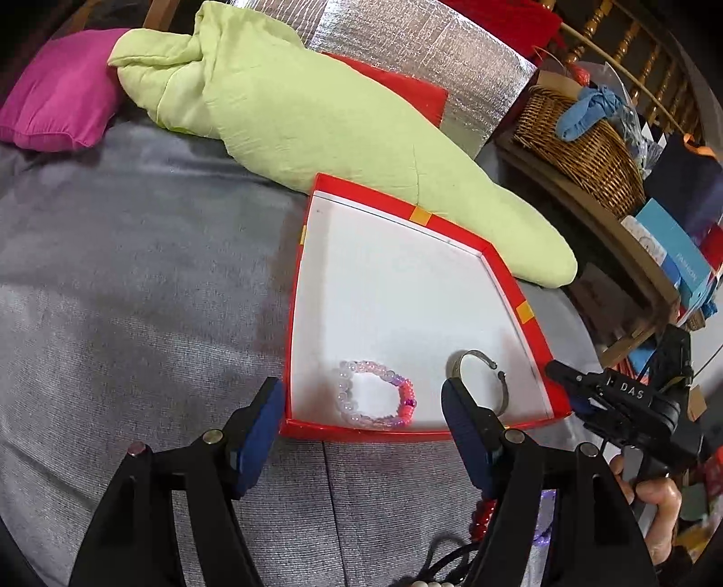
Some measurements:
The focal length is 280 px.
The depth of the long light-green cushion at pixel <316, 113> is 0.232m.
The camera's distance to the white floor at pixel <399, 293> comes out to 0.242m.
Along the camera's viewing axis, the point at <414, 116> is 0.284m out.
